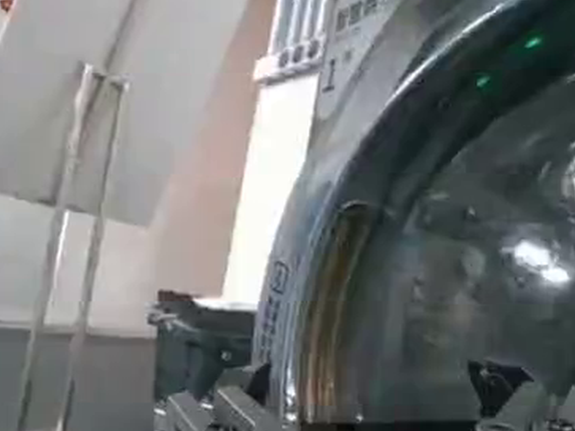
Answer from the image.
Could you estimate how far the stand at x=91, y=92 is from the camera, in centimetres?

Around 144.0 centimetres.

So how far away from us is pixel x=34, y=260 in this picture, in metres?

Its depth is about 3.265 metres.

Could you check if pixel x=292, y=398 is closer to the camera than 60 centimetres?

yes

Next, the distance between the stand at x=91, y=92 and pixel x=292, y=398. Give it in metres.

That's roughly 1.269 metres.

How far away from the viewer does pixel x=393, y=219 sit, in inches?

The depth is 14.9 inches.

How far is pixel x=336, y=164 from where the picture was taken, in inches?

Somewhere near 14.2 inches.

